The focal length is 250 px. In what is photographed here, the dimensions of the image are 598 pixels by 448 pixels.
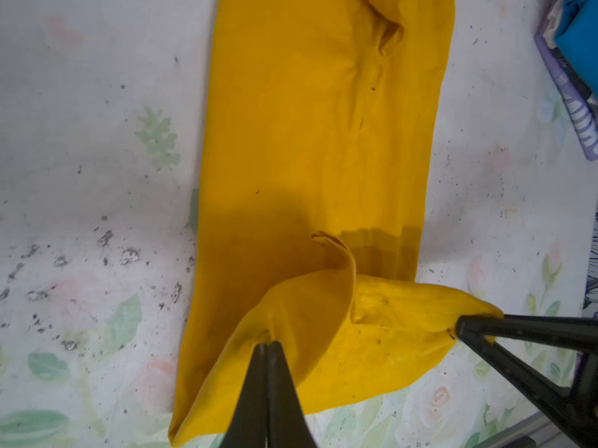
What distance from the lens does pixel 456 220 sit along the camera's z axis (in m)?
0.292

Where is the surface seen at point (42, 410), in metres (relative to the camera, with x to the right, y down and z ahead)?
(-0.145, 0.098, 0.128)

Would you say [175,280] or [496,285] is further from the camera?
[496,285]

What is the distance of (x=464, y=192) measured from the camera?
29.5 cm

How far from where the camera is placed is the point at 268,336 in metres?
0.124

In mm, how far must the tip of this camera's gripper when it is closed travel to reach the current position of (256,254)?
88

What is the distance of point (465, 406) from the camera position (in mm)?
339

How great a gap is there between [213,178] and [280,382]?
120 millimetres

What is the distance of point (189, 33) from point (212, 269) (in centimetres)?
14.0

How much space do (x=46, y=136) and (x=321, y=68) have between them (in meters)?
0.173

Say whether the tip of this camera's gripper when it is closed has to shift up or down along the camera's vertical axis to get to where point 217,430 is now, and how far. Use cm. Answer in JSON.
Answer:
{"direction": "down", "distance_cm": 7.5}

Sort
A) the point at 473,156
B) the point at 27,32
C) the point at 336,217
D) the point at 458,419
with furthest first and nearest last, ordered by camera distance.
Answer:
the point at 458,419
the point at 473,156
the point at 336,217
the point at 27,32

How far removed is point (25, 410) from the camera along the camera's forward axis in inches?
4.88

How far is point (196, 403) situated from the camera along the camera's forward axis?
136 mm

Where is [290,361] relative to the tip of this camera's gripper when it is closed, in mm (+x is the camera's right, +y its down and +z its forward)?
(8, 14, 28)

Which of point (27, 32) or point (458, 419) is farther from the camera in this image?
point (458, 419)

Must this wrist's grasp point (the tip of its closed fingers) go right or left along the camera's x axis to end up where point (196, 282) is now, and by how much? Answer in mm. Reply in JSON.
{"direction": "left", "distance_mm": 55}

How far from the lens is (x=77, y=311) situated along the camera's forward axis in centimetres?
13.1

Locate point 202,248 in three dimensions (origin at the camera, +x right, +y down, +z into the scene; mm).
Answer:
(-64, 15, 158)

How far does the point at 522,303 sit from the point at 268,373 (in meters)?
0.435

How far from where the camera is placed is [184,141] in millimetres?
150

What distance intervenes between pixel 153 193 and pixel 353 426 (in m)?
0.260

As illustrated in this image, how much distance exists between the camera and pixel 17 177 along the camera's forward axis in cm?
11.2

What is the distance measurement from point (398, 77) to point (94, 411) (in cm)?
30.7

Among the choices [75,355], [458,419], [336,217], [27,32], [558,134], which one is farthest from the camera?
[558,134]

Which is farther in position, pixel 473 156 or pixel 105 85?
pixel 473 156

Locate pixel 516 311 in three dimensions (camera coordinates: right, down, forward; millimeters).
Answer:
(283, 107, 375)
